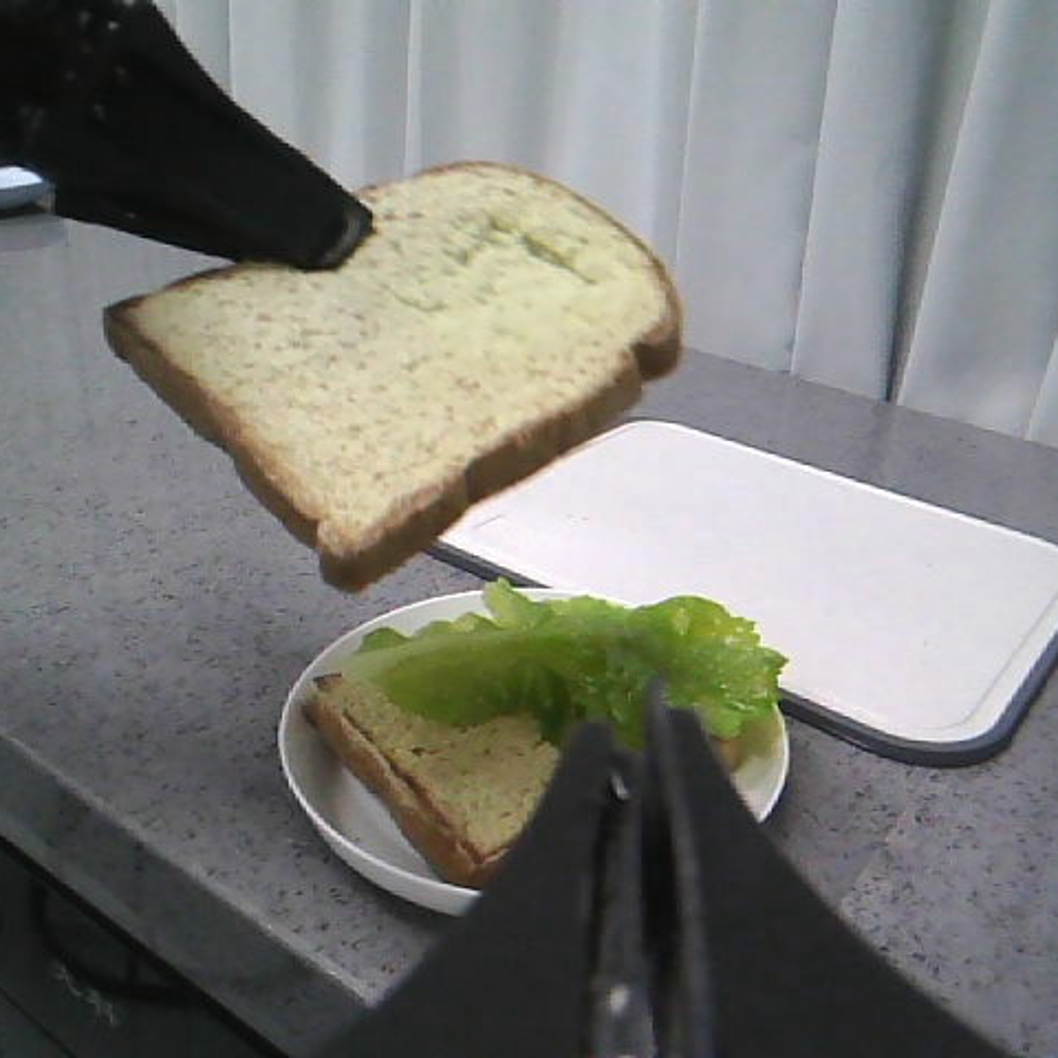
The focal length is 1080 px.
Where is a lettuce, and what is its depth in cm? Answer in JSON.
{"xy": [563, 662], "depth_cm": 40.5}
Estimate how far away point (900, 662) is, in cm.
48.5
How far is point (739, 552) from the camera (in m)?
0.570
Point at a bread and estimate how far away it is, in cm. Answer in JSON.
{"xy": [382, 391], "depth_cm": 28.3}
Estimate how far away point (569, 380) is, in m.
0.293
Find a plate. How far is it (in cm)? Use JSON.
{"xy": [347, 814], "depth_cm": 36.8}
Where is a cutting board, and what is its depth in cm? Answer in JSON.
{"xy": [920, 618], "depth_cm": 52.2}
